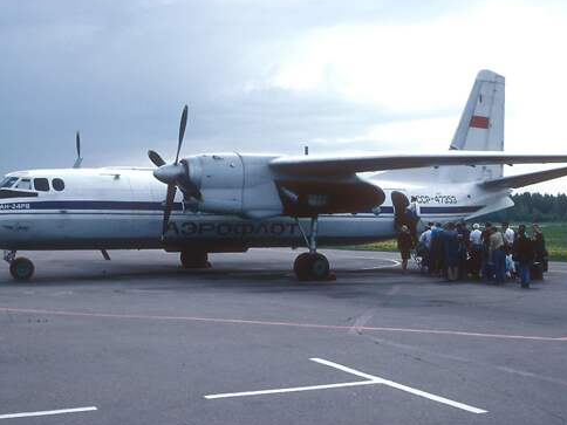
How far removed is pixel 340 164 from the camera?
818 inches

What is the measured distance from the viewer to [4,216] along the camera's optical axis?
19.9 meters

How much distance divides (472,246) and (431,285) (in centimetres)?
272

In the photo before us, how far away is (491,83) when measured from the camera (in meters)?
28.7

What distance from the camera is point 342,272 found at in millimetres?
25880

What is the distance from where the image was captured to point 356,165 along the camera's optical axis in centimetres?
2094

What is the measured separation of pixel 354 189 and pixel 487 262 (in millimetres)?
4786

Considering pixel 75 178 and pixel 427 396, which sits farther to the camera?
pixel 75 178

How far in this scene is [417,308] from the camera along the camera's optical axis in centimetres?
1476

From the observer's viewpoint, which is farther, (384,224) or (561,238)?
(561,238)

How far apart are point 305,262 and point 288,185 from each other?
250cm

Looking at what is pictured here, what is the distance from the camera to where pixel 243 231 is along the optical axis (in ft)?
76.2

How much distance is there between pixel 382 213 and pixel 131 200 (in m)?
9.33

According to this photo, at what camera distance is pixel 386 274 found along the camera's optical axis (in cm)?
2453

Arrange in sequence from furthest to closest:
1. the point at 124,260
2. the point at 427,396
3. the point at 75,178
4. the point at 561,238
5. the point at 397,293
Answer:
1. the point at 561,238
2. the point at 124,260
3. the point at 75,178
4. the point at 397,293
5. the point at 427,396

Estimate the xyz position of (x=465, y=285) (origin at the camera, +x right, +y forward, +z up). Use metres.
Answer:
(5.43, 20.58, -2.17)

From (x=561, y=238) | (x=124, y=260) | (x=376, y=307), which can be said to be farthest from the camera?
(x=561, y=238)

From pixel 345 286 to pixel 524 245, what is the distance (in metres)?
5.21

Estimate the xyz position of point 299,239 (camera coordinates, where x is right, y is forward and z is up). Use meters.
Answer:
(0.56, 24.53, -0.96)

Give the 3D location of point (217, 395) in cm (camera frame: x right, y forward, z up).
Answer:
(-69, 718, -190)

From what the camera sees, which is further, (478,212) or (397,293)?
(478,212)

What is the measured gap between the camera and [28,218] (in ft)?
66.1

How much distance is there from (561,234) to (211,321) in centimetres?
7345
